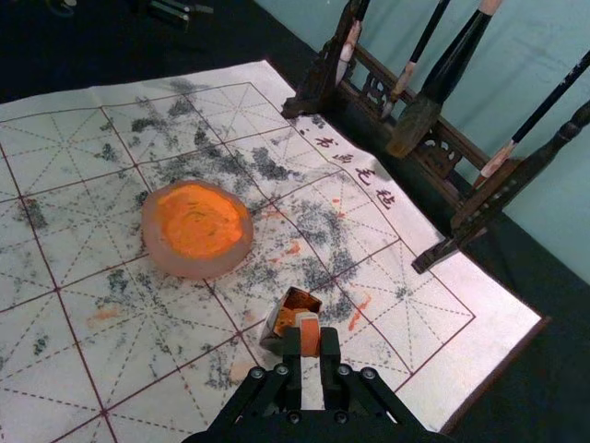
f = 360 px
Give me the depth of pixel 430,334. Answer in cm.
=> 31.3 centimeters
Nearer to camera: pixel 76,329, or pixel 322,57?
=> pixel 76,329
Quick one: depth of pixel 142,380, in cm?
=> 24.2 centimeters
